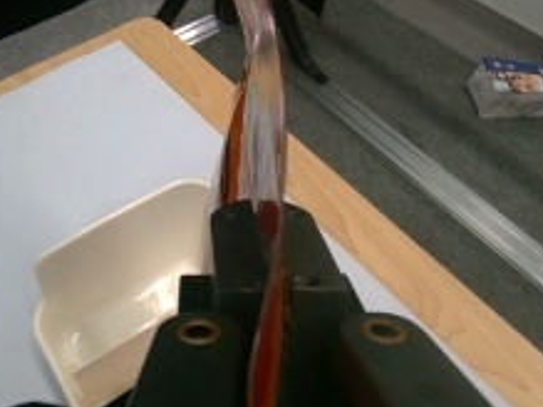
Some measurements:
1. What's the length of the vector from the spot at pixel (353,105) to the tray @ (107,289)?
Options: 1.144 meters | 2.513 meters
1.144 meters
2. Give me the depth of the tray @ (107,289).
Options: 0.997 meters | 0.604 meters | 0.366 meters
0.366 meters
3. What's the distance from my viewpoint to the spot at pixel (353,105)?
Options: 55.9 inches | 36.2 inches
55.9 inches
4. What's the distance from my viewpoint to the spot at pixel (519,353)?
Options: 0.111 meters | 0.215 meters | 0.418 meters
0.418 meters
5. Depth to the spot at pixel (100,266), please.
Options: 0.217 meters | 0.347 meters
0.347 meters
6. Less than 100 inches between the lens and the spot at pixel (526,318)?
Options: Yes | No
Yes
